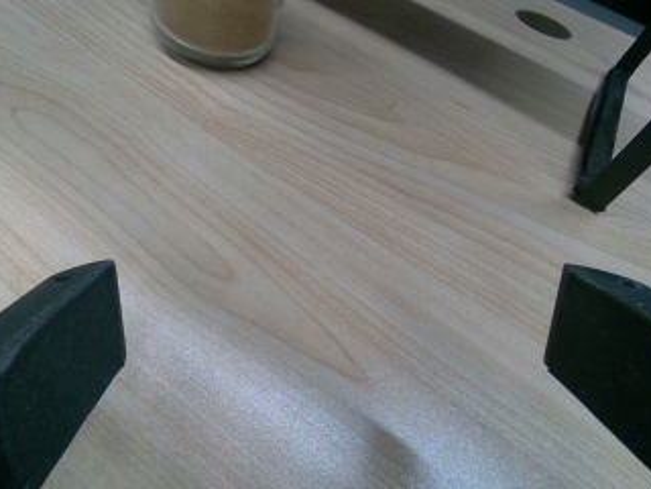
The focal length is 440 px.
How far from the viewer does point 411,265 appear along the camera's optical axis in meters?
0.125

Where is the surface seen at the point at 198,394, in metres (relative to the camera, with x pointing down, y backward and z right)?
(0.030, -0.086, -0.025)

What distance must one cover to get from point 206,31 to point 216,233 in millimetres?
79

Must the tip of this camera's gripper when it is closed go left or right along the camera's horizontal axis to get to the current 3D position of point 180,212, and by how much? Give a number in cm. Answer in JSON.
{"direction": "left", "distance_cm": 3.9}

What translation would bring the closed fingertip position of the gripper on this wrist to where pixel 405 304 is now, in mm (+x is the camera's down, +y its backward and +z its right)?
(9, -3, 20)

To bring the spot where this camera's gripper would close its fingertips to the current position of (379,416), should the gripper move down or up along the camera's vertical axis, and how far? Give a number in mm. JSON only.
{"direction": "down", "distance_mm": 30}

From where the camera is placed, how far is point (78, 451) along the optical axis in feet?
0.234

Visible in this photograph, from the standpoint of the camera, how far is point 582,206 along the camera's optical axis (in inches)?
6.61

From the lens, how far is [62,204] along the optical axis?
0.104m

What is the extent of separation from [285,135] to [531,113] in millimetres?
126

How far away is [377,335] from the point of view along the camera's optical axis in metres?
0.107

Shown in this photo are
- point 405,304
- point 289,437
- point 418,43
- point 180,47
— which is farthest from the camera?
point 418,43

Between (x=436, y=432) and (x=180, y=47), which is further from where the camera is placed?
(x=180, y=47)

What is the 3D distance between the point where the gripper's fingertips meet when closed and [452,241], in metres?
0.044

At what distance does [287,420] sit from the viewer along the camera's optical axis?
3.45 inches

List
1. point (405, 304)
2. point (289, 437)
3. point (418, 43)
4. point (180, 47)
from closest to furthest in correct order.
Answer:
point (289, 437), point (405, 304), point (180, 47), point (418, 43)

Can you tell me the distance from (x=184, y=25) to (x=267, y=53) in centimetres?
3.8

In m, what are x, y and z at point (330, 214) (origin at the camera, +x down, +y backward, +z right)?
(-0.009, -0.128, 0.001)

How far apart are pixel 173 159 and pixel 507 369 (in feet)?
0.344

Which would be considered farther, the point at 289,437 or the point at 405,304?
the point at 405,304

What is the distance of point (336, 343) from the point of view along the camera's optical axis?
0.102m

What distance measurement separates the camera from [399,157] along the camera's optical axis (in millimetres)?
156

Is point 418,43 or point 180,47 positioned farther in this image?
point 418,43

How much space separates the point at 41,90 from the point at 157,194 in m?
0.054

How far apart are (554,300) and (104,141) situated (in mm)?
137

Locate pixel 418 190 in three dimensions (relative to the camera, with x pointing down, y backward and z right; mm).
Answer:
(-18, -147, 30)

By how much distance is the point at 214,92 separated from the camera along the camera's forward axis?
0.492 ft
